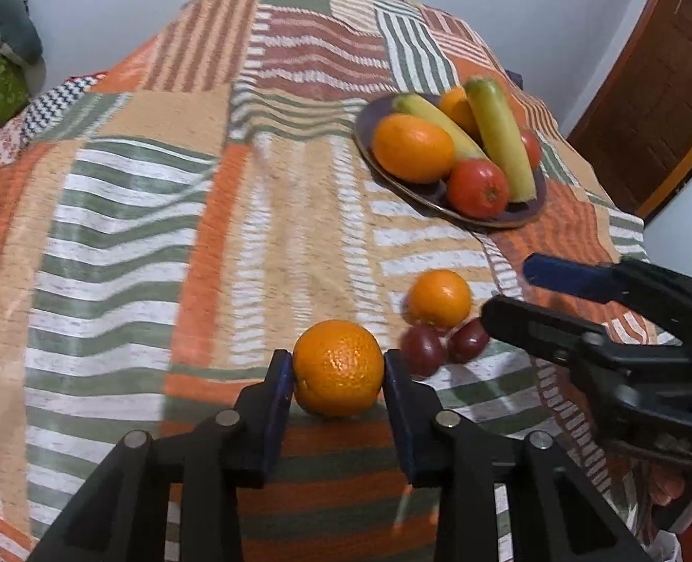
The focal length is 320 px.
Please compare the point at (100, 388) and the point at (166, 117) and say which is nearer to the camera.
Answer:
point at (100, 388)
Please compare the point at (156, 186) and the point at (146, 297) and say which is nearer to the camera.
Answer:
point at (146, 297)
Depth of the point at (123, 75) from the viewer, in millimetres? Leave out the unit.
Answer:
241
How far into the scene is the point at (377, 108), counting from the camera, in millimetres? Leave out the unit.
Answer:
274
Estimate the distance that separates the point at (166, 117) and the point at (377, 108). (in millimetres) Leave out the unit.
Answer:
201
